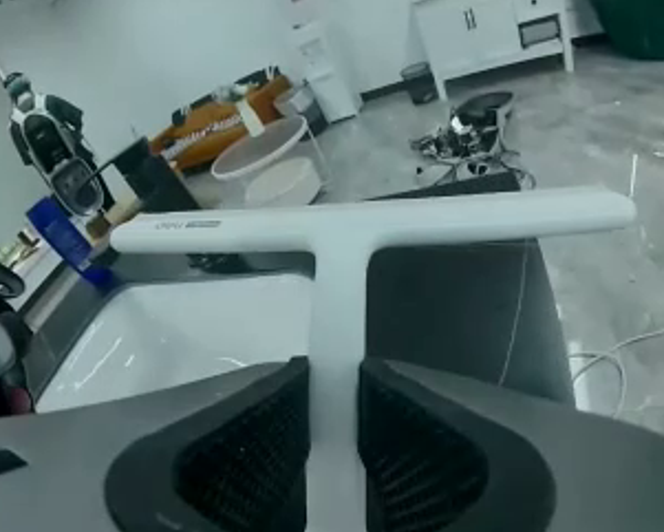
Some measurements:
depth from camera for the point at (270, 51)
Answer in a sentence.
The camera sees the point at (270, 51) at a depth of 106.0 inches.

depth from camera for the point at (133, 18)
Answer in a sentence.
The camera sees the point at (133, 18) at a depth of 104.0 inches.

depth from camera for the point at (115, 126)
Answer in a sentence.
The camera sees the point at (115, 126) at a depth of 143.5 inches.

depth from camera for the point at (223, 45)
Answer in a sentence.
The camera sees the point at (223, 45) at a depth of 107.3 inches.

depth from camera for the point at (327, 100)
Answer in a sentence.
The camera sees the point at (327, 100) at a depth of 104.1 inches.

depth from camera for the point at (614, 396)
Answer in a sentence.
The camera sees the point at (614, 396) at a depth of 28.0 inches.

